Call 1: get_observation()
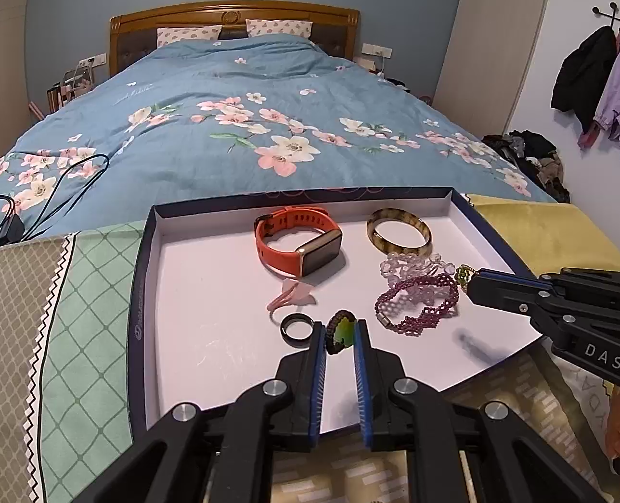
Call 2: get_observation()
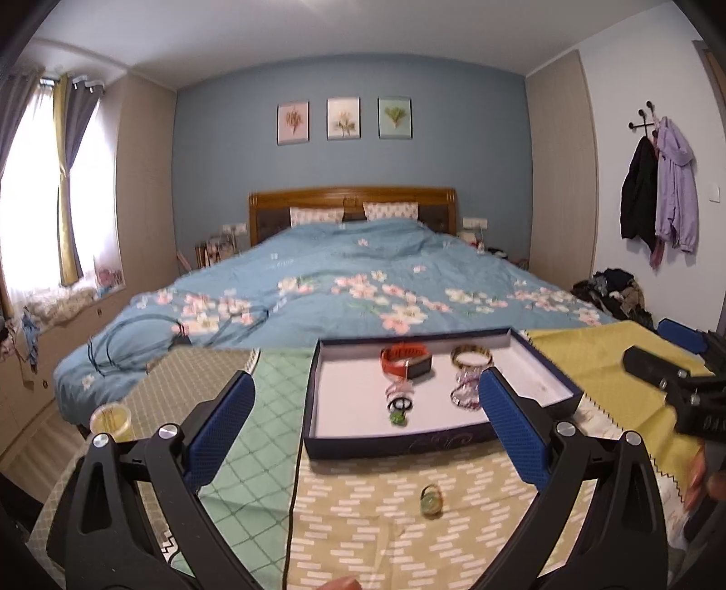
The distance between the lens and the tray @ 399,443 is 8.4 inches.
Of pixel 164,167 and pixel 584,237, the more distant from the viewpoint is pixel 164,167.
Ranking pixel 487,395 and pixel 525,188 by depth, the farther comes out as pixel 525,188.
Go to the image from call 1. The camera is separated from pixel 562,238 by 12.2 inches.
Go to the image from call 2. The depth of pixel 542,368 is 12.2 inches.
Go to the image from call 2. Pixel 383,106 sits 81.1 inches from the camera.
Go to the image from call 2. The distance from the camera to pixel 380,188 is 87.5 inches.
